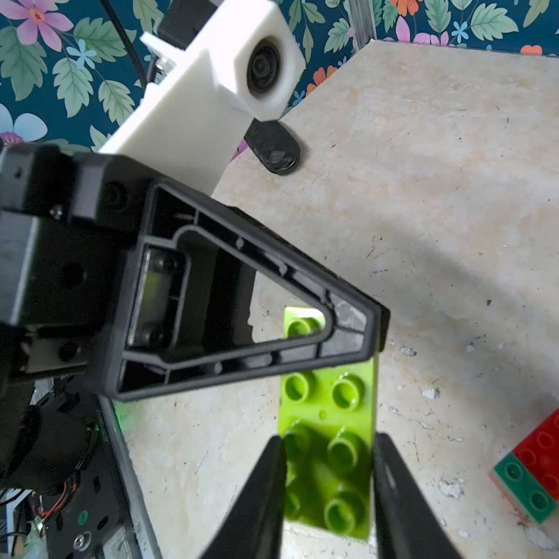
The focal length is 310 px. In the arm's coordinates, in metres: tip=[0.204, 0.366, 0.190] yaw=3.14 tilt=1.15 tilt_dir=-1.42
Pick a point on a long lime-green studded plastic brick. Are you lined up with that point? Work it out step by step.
Long lime-green studded plastic brick: at (328, 398)
Going straight down, the gripper lands at: (321, 451)
Offset right in the image: about 0.006 m
Offset up in the image: about 0.011 m
Image right, in the arm's axes = (cos(yaw), sin(yaw)) = (cos(3.14), sin(3.14)) = (-1.000, 0.002)
Image up, in the arm's axes = (-sin(yaw), cos(yaw)) = (-0.002, -1.000)
Move = offset right * image right + offset up * image up = 0.006 * (-1.000, 0.002) + 0.011 * (-0.002, -1.000) = (-0.006, -0.011) m
Target = tip + move = (0.204, 0.366) + (-0.006, -0.011) = (0.198, 0.355) m
Length of the move = sqrt((-0.006)^2 + (-0.011)^2) = 0.013 m
Lined up (within 0.02 m)? 0.013 < 0.02, so yes
